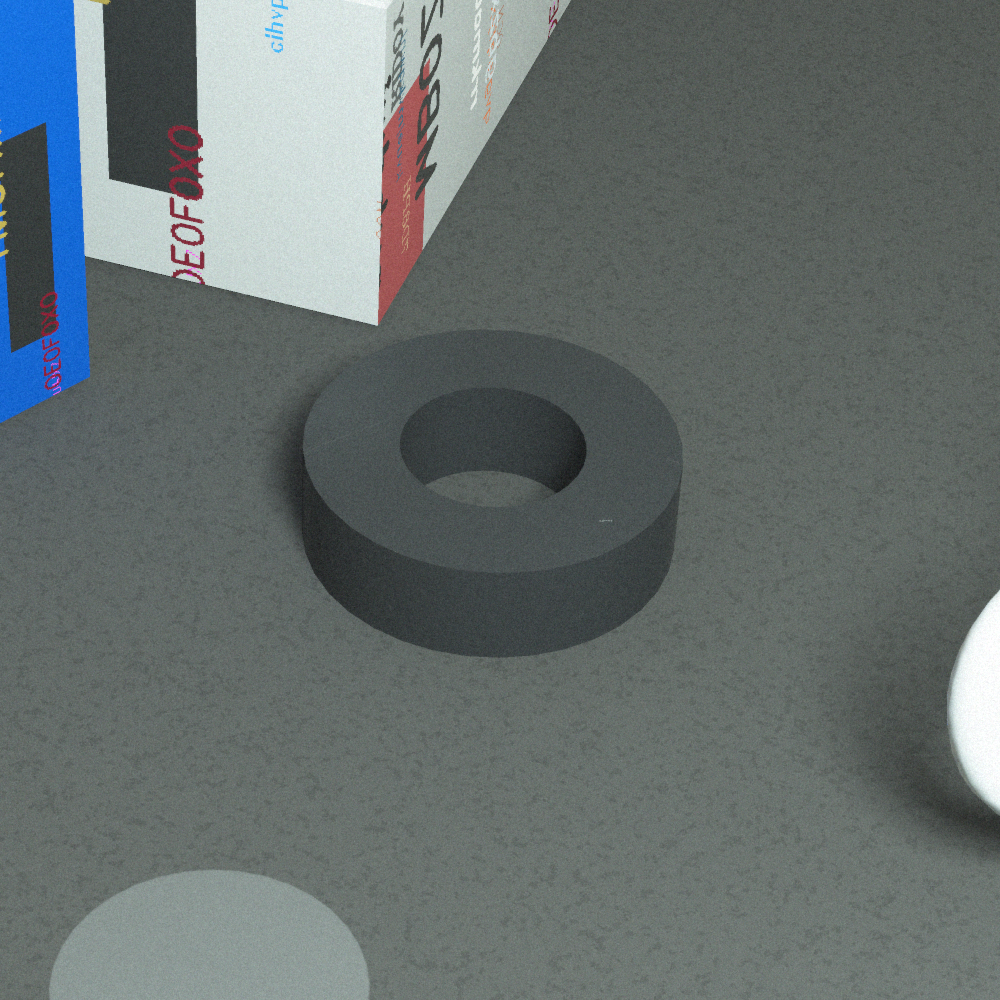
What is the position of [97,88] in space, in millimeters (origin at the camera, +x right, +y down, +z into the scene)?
(-74, -75, 607)

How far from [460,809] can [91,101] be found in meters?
0.162

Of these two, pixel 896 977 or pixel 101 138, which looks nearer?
pixel 896 977

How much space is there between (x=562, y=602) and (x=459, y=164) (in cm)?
13.2

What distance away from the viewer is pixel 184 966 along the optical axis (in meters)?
0.314

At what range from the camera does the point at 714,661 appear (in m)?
0.557

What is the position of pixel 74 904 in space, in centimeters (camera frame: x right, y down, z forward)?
(-6.5, 6.2, 50.9)

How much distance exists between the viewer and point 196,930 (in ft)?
1.041

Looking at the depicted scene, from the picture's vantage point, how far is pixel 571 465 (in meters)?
0.580

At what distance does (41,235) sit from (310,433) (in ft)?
0.195

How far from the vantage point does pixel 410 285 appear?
632mm

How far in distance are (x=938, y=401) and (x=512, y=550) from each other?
0.106m

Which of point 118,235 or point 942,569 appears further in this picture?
point 118,235

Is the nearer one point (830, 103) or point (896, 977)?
point (896, 977)

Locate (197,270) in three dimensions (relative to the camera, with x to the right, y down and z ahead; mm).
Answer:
(-57, -43, 627)

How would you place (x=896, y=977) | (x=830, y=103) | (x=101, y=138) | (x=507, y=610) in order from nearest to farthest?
(x=896, y=977), (x=507, y=610), (x=101, y=138), (x=830, y=103)

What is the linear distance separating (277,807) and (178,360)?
0.380 ft

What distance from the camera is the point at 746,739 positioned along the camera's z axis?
54.3 cm

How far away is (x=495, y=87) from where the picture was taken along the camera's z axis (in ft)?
2.181

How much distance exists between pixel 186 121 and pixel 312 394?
55 mm

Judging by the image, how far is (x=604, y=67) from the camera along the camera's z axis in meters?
0.693

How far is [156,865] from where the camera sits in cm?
51.6

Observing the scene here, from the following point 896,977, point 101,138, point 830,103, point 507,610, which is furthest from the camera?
point 830,103
